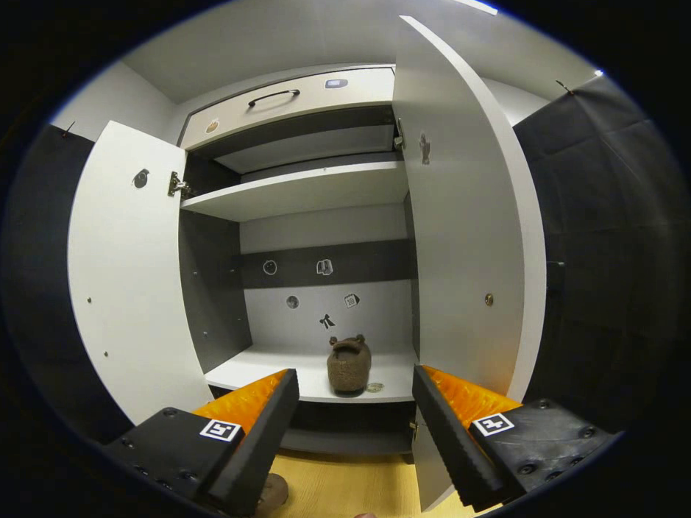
Of the cabinet at column 312, row 218 and the drawer at column 291, row 103, the shallower in depth is the drawer.
Of pixel column 316, row 265 and pixel column 477, row 399, the shallower in depth is pixel column 477, row 399.
Judging by eye, pixel column 197, row 378 is 37.5 centimetres from the camera.
The distance between the lens and pixel column 373, row 106 is 34.8 centimetres.
